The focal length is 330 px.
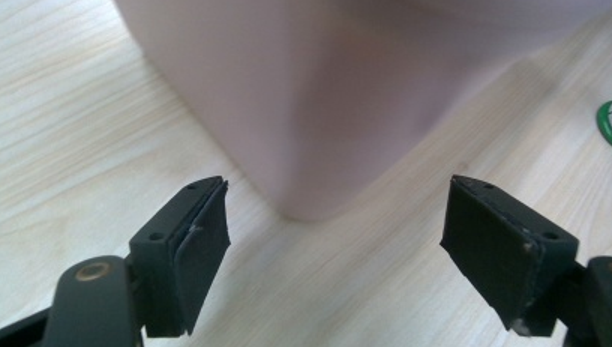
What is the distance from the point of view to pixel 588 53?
23.8 centimetres

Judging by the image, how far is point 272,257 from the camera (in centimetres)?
14.9

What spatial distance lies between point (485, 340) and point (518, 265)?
105 millimetres

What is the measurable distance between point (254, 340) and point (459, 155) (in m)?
0.144

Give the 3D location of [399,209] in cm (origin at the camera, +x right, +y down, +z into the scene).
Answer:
(4.8, 1.8, 16.6)

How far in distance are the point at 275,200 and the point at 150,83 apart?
0.295ft

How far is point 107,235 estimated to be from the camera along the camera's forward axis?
0.139m

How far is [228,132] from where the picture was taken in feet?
0.469

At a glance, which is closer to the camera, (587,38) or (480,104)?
(480,104)

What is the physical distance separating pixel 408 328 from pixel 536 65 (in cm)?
19.8

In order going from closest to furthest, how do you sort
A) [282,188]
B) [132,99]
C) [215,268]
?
[215,268]
[282,188]
[132,99]

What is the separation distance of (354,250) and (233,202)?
6.2cm

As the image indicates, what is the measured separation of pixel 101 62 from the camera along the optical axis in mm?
166

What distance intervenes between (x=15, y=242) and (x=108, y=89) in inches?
3.12

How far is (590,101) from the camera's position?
0.221 m

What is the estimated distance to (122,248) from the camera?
139 millimetres

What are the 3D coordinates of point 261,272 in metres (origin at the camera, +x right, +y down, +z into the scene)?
(-0.020, 0.044, 0.146)

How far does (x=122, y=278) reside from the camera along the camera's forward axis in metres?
0.060

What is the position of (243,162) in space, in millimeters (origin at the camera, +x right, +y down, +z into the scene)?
(-29, -5, 151)

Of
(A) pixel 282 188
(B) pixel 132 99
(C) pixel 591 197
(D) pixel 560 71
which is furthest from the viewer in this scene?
(D) pixel 560 71

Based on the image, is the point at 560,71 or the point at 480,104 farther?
the point at 560,71

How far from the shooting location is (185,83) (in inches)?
5.88

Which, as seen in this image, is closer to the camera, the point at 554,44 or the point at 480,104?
the point at 480,104
